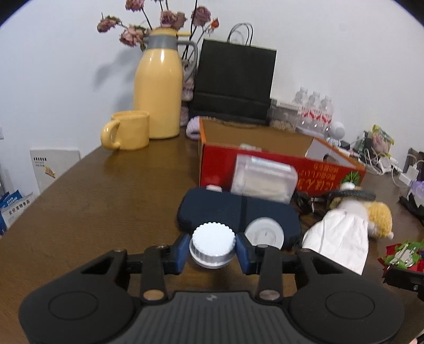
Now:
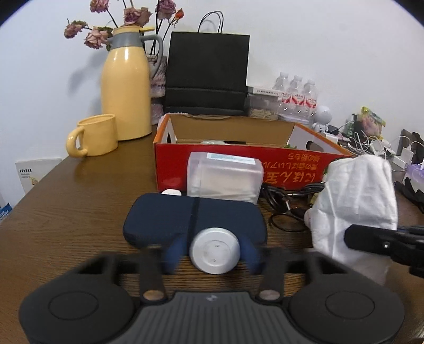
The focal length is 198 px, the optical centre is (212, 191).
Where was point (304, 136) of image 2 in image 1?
[322, 149]
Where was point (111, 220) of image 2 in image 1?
[157, 210]
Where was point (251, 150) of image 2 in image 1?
[285, 158]
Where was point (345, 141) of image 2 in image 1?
[355, 157]
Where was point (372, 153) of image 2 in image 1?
[380, 169]
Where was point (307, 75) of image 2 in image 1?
[324, 91]
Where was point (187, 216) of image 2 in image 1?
[237, 208]
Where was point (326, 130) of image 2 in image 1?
[339, 145]
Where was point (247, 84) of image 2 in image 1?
[271, 96]
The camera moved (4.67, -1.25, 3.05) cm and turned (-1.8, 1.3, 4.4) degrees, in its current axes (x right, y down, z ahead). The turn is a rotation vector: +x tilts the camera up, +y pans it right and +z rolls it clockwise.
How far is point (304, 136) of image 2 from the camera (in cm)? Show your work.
Match in image 1: (322, 149)
Lens distortion: too large to triangulate
Depth ≈ 42.0 cm
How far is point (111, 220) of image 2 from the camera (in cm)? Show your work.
Match in image 1: (157, 210)
Lens distortion: too large to triangulate
Depth ≈ 21.1 cm
